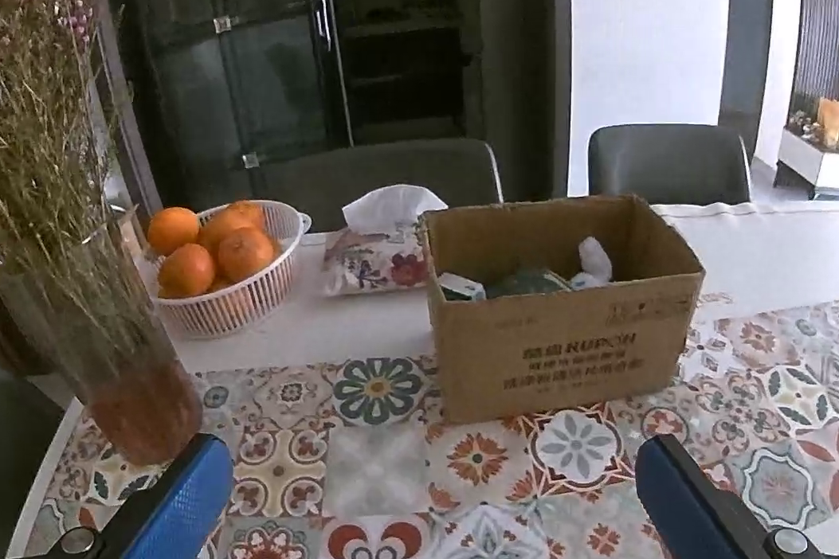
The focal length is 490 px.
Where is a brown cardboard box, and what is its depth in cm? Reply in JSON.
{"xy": [534, 353], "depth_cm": 40.6}
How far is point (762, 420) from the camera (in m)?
0.414
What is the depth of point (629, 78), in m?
1.415
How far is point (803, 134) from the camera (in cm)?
206.9
